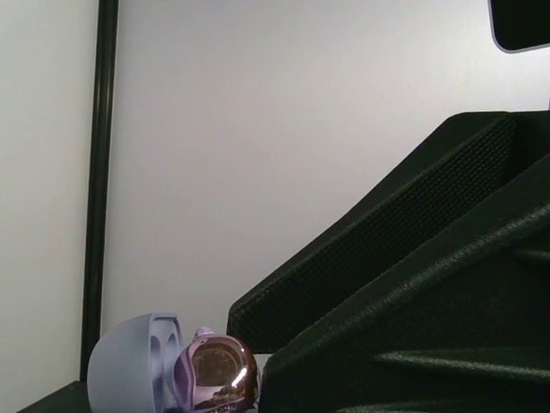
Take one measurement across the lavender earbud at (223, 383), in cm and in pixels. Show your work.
True size ~ 1.8 cm
Edges: (175, 365), (257, 396)
Apparent size = sqrt((257 - 175)**2 + (396 - 365)**2) = 88 px
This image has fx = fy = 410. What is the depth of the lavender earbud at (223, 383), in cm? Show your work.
Depth = focal length * true size / apparent size = 410 * 1.8 / 88 = 8.4 cm
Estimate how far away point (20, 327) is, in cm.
74.7
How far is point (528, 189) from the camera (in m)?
0.076
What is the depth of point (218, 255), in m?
0.785
